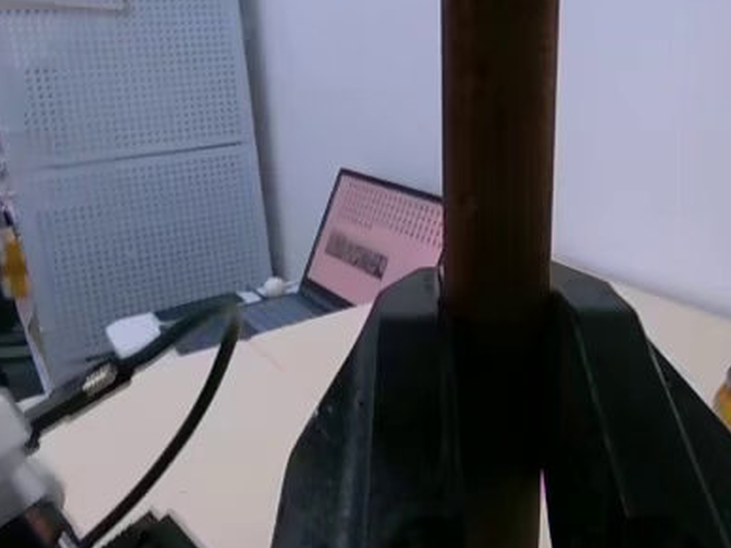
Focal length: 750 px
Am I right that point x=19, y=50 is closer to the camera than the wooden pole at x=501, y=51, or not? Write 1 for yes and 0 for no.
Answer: 0
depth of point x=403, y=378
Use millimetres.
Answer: Roughly 70mm from the viewpoint.
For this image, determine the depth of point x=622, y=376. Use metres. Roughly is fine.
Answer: Estimated at 0.07m.
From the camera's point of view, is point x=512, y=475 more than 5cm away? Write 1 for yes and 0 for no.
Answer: 1
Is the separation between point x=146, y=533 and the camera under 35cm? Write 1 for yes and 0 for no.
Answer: 1
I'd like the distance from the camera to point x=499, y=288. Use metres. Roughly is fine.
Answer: Maybe 0.08m.
